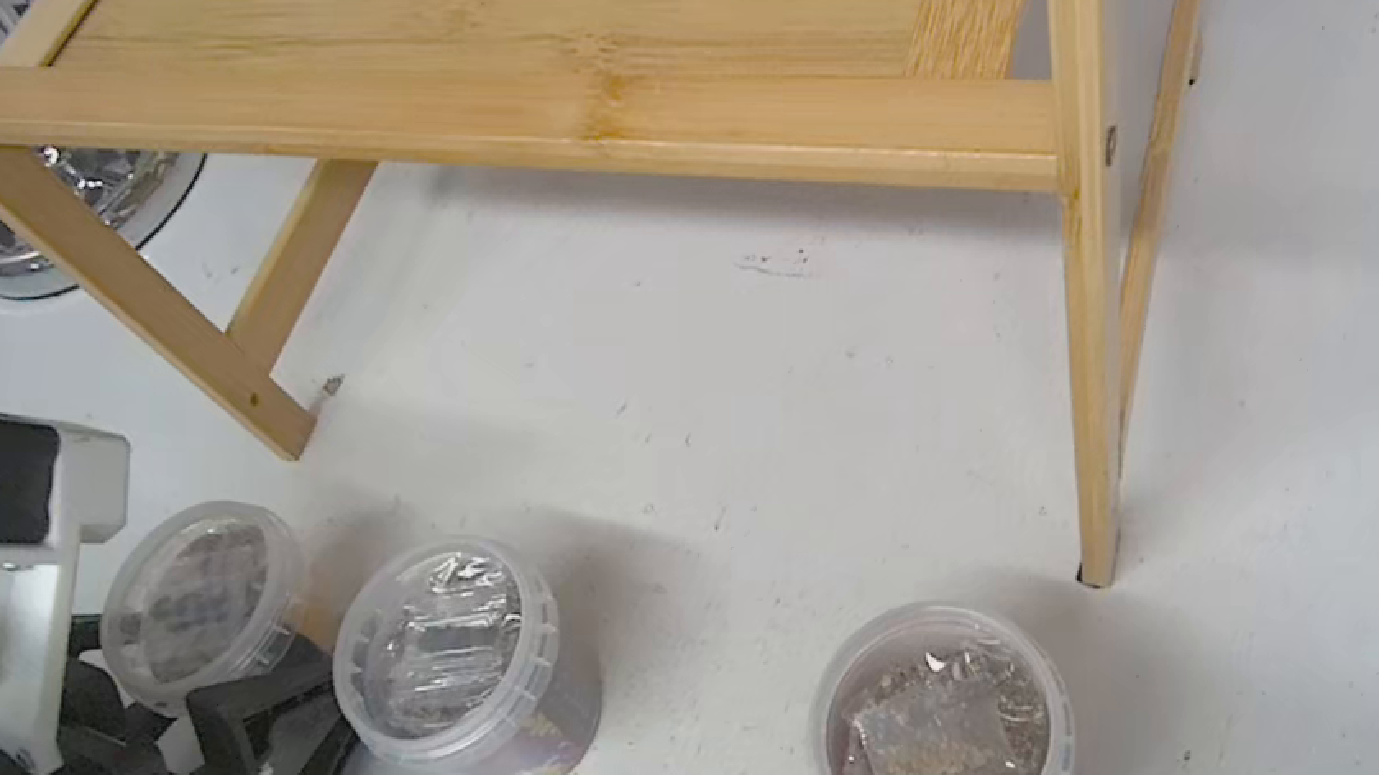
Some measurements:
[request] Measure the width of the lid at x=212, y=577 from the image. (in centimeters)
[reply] 7.0
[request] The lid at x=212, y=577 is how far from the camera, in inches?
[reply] 14.2
